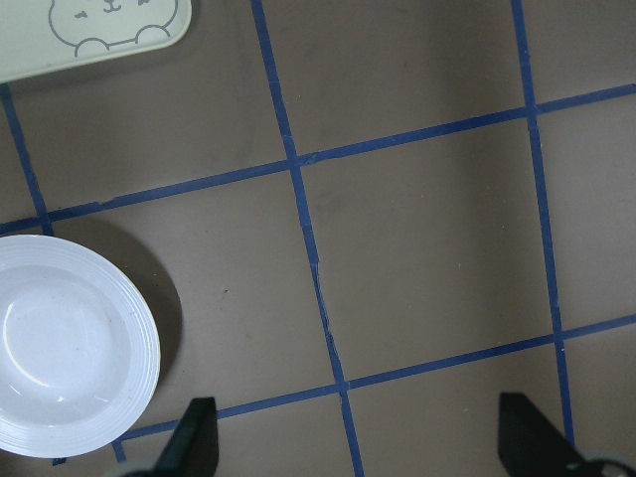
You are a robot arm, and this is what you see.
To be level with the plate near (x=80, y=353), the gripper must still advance 29 cm.
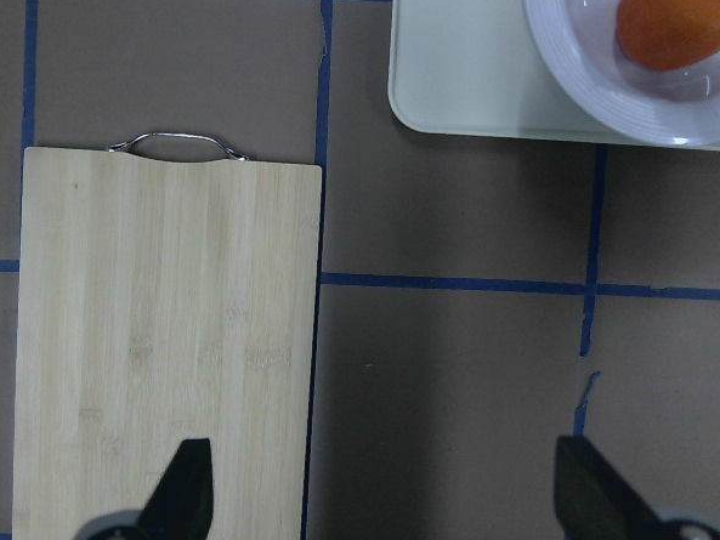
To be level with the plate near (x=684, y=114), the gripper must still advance 24 cm.
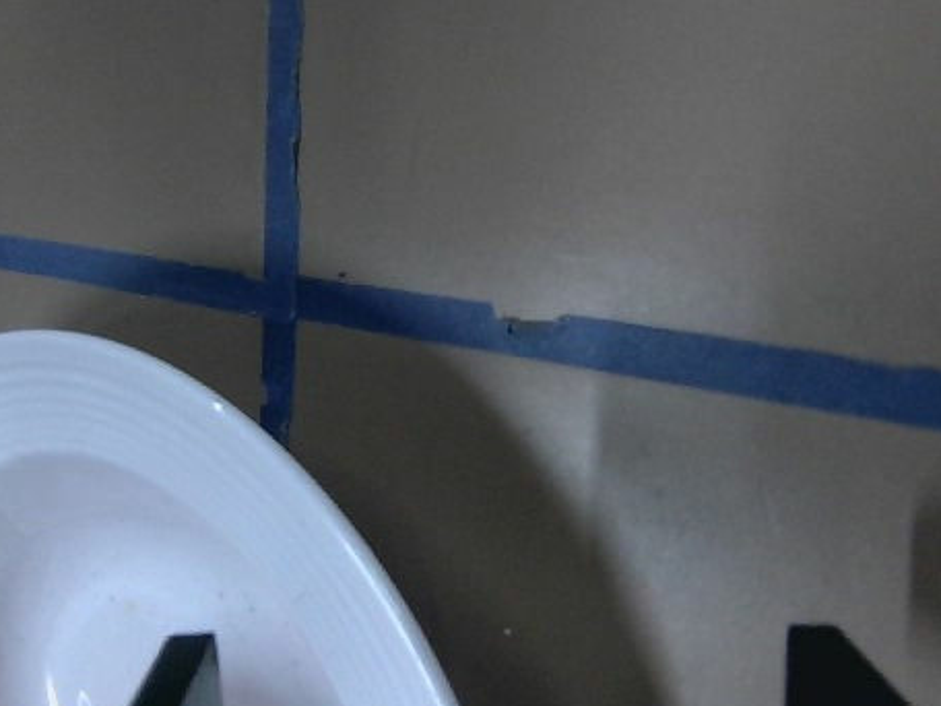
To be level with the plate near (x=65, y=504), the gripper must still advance 8 cm.
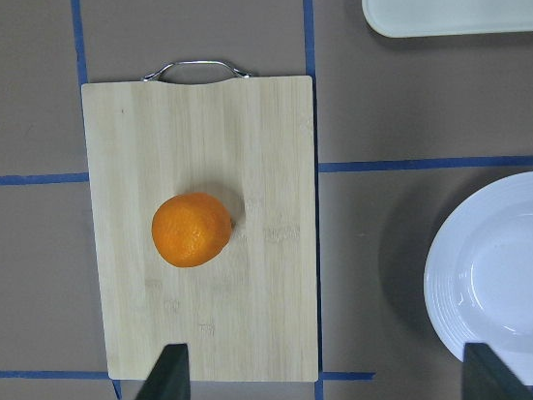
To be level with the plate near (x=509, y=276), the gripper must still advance 31 cm.
